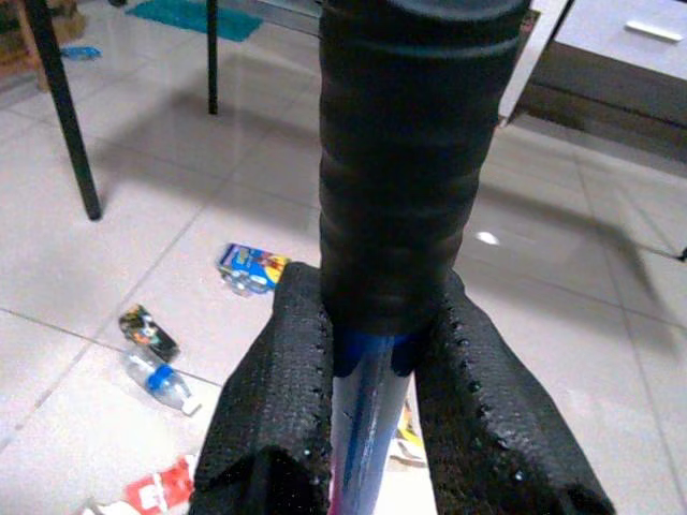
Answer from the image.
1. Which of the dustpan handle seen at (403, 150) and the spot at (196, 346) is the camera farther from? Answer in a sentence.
Of the dustpan handle seen at (403, 150) and the spot at (196, 346), the one farther from the camera is the spot at (196, 346).
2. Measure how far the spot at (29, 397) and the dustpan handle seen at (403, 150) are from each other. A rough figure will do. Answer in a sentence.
Taking depth into account, the spot at (29, 397) and the dustpan handle seen at (403, 150) are 87 cm apart.
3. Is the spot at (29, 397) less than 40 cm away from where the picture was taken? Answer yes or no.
No
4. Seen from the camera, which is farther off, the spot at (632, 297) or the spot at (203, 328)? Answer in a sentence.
Between the spot at (632, 297) and the spot at (203, 328), the object deeper in the scene is the spot at (632, 297).
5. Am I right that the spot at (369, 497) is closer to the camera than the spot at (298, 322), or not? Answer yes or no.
No
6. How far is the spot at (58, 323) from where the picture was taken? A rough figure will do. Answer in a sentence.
Judging by eye, the spot at (58, 323) is 81 cm from the camera.
